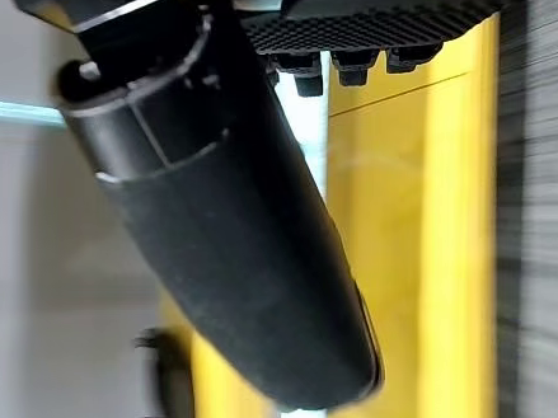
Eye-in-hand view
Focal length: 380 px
**Question:** Please tell me the depth of the spot at (539, 264) as seen from the camera.
**Answer:** About 694 mm.

**Question:** Distance between the spot at (422, 400) and the spot at (455, 179) please
**Answer:** The distance is about 406 mm.

**Question:** Would you say the spot at (476, 188) is behind the spot at (223, 286), depth-wise, from the camera's view? (Y/N)
**Answer:** Y.

**Question:** how far away is the spot at (551, 150) from the camera in this shot
**Answer:** The camera is 676 mm from the spot at (551, 150).

**Question:** how far away is the spot at (422, 400) from the camera in this shot
**Answer:** 697 mm or so.

**Question:** What is the distance between the camera and the spot at (432, 206)?
**Answer:** Approximately 672 mm.

**Question:** Report the depth value at the spot at (455, 179).
**Answer:** I'd say 634 mm.

